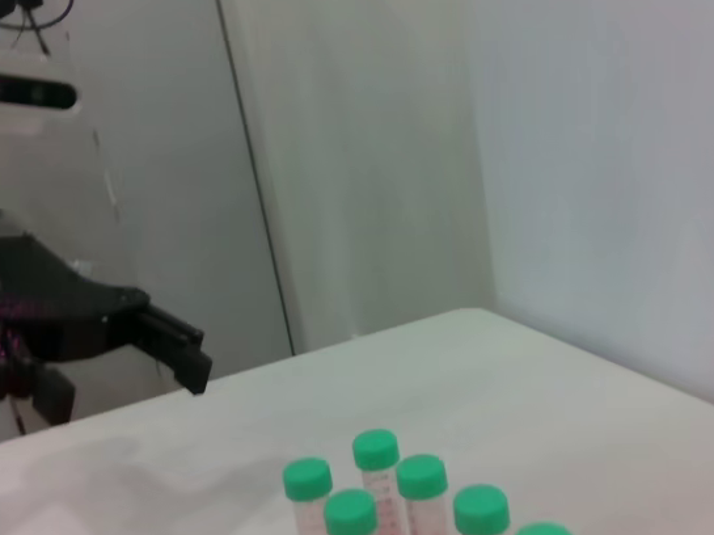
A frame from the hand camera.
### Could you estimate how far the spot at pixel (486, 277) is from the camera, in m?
approx. 1.065 m

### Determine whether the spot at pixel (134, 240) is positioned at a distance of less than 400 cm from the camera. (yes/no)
yes

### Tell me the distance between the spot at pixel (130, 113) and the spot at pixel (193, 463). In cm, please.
approx. 118.8 cm

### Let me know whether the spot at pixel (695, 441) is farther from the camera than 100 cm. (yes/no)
no

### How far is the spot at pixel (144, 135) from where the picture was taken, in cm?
approx. 170.0 cm

